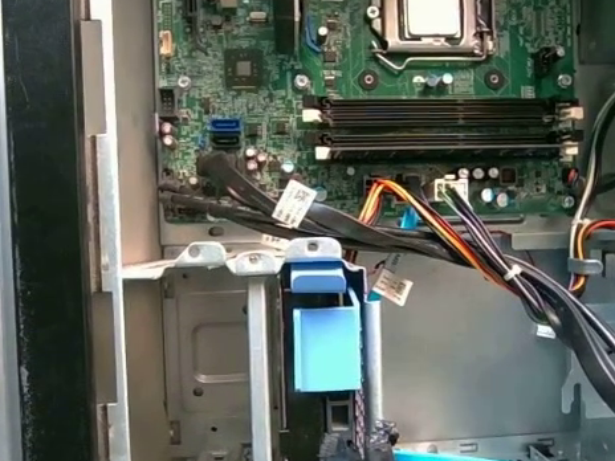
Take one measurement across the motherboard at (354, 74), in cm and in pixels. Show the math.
True span ~ 24.2 cm
Edge pixels: (158, 74), (573, 74)
Span in pixels = 573 - 158 = 415 px
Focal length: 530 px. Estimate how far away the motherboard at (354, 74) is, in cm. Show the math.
Depth = focal length * true span / span in pixels = 530 * 24.2 / 415 = 30.9 cm
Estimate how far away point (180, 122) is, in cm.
29.2
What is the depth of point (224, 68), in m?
0.293
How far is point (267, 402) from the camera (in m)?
0.165
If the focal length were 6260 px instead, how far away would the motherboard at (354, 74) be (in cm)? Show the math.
Depth = focal length * true span / span in pixels = 6260 * 24.2 / 415 = 365.0 cm
